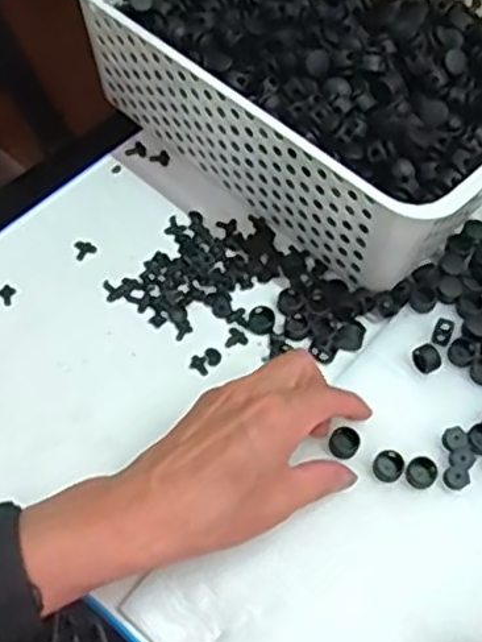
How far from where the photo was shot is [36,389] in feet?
1.61

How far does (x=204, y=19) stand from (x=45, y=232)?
17.8 centimetres

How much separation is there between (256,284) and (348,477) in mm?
150

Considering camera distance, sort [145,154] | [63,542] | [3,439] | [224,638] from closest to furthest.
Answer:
[63,542]
[224,638]
[3,439]
[145,154]

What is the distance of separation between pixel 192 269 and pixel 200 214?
47mm

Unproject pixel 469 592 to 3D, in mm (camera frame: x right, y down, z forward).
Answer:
(122, 145, 433)

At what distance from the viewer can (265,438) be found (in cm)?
39.0

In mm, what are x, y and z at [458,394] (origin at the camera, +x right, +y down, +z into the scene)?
(132, 45, 488)

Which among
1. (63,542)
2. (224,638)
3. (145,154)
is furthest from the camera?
(145,154)

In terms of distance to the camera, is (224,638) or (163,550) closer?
(163,550)

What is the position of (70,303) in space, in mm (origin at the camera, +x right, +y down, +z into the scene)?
(-110, -11, 523)

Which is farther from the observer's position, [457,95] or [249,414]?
[457,95]

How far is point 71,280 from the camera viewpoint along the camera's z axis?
53.1cm

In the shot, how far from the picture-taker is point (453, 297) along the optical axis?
519 millimetres

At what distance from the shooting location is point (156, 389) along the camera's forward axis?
494mm

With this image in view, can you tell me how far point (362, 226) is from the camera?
0.47m

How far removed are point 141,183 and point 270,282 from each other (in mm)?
122

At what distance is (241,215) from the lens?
563 mm

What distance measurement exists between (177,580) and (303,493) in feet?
0.27

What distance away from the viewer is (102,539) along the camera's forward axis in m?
0.37

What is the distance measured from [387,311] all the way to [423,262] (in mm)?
45

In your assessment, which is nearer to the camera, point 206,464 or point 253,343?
point 206,464

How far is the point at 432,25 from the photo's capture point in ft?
1.72
